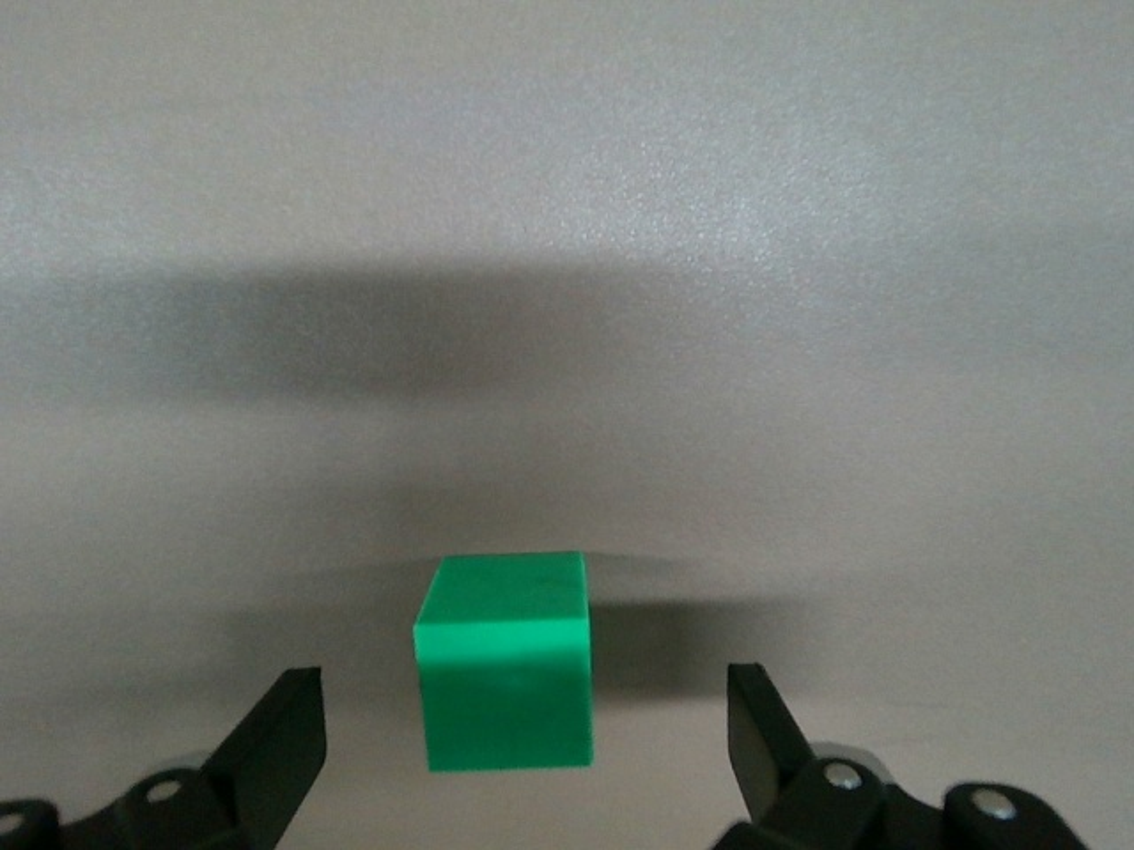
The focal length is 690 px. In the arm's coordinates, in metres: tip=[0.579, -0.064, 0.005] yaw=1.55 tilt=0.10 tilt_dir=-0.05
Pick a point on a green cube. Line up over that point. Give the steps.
Green cube: at (502, 629)
Spot straight below the gripper: (526, 677)
Offset right in the image ≈ -0.003 m
Offset up in the image ≈ 0.028 m
Image right, in the arm's axes = (cos(yaw), sin(yaw)) = (cos(1.55), sin(1.55)) = (0.021, 1.000)
Image up, in the arm's axes = (-sin(yaw), cos(yaw)) = (-1.000, 0.021)
Move = offset right × image right + offset up × image up = -0.003 × (0.021, 1.000) + 0.028 × (-1.000, 0.021) = (-0.028, -0.002) m
Target = tip + move = (0.579, -0.064) + (-0.028, -0.002) = (0.551, -0.066) m
Distance to move = √((-0.028)² + (-0.002)²) = 0.028 m
Lined up before the move (within 0.02 m)? 0.028 ≥ 0.02, so no
